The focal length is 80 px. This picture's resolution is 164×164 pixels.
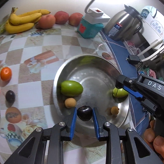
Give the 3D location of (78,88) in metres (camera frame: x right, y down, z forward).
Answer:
(-0.008, 0.014, 0.171)

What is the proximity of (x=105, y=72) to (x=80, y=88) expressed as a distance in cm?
12.5

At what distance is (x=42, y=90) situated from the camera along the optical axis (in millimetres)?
168

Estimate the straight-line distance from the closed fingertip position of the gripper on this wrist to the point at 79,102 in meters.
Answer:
0.064

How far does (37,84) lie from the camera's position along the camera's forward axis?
16.8 cm

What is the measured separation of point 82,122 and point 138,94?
14.7 cm

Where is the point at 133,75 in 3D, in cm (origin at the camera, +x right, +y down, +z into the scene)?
(27.7, -4.4, 34.8)

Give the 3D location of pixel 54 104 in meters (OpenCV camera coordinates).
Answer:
(-0.052, 0.043, 0.137)

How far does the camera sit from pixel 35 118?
0.446 feet

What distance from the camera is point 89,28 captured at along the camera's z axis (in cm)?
24.8

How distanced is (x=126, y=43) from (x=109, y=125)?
640 millimetres

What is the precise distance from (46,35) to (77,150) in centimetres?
37.5

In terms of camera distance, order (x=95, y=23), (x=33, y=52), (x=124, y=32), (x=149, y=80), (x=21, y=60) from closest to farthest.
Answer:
1. (x=149, y=80)
2. (x=21, y=60)
3. (x=33, y=52)
4. (x=95, y=23)
5. (x=124, y=32)

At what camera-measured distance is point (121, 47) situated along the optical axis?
0.410m

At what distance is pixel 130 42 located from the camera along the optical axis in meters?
0.480

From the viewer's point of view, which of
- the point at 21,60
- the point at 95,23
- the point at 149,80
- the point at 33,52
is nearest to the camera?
the point at 149,80

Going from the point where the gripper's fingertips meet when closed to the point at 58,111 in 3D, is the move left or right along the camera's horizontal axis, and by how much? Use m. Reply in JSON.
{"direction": "left", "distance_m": 0.048}

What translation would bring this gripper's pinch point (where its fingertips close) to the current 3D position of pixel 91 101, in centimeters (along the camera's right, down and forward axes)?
(2.2, 0.5, 7.6)

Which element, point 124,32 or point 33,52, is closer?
point 33,52

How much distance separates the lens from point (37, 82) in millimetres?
168

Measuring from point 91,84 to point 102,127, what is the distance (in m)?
0.161

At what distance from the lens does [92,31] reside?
0.264 meters

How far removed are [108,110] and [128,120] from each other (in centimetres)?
11.1

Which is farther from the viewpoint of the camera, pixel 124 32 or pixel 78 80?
pixel 124 32

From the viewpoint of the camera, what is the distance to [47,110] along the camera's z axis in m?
0.154

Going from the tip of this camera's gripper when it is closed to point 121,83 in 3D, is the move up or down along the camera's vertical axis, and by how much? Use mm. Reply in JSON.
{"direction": "up", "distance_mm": 44}
